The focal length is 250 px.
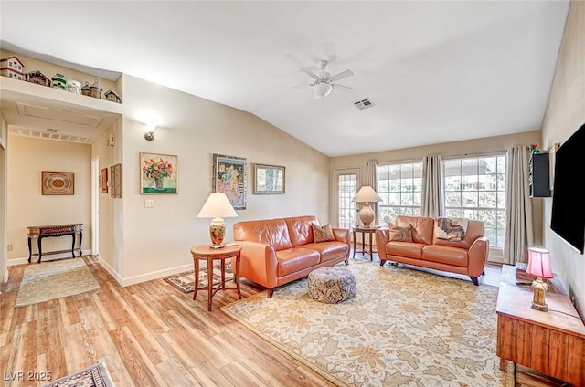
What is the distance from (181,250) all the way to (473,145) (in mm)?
5962

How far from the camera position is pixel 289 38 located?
279 cm

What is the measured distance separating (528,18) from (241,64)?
3064mm

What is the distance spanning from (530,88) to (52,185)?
336 inches

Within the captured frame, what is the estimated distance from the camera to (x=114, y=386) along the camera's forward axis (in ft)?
5.77

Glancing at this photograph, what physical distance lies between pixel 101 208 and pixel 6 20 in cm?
313

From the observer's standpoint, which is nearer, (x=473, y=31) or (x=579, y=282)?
(x=579, y=282)

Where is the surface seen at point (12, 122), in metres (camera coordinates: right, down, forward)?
(-4.48, -1.13, 4.04)

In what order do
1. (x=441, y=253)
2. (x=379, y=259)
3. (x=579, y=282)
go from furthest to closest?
(x=379, y=259)
(x=441, y=253)
(x=579, y=282)

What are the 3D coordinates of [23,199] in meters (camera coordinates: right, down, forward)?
(-5.30, 0.12, 4.96)

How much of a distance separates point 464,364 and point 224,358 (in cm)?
191

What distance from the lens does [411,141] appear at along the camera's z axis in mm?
5625

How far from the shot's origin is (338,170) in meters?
7.27

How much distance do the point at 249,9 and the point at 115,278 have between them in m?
4.15

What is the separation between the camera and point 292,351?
7.02ft

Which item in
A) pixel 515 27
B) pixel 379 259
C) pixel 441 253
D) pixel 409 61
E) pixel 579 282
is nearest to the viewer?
pixel 579 282

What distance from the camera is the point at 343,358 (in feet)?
6.72

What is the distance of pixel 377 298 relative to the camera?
3.22 meters

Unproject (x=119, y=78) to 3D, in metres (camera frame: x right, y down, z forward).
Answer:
(-2.55, -1.70, 3.71)

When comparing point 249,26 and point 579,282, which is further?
point 249,26

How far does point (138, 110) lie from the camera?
376 centimetres

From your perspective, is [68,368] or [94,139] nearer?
[68,368]

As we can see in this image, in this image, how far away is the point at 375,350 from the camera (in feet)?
7.06
